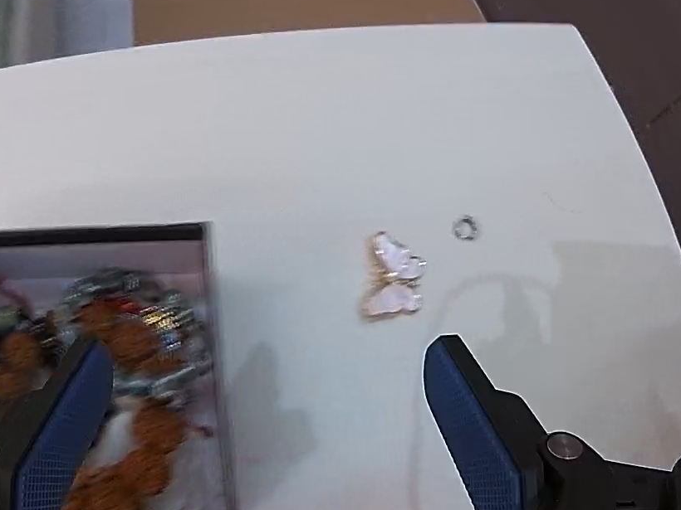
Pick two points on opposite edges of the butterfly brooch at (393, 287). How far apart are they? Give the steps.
Physical span ≈ 3.7 cm
Opposite edges: (391, 317), (397, 241)
Apparent span = √((397 − 391)² + (317 − 241)²) = 76 px
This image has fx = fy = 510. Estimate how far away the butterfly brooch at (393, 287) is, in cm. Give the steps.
Depth = focal length × physical span ÷ apparent span = 510 × 3.7 ÷ 76 = 24.8 cm
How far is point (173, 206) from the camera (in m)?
0.237
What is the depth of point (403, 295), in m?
0.231
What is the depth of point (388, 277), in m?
0.234
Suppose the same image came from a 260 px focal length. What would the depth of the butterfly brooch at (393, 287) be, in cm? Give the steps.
Depth = focal length × physical span ÷ apparent span = 260 × 3.7 ÷ 76 = 12.7 cm
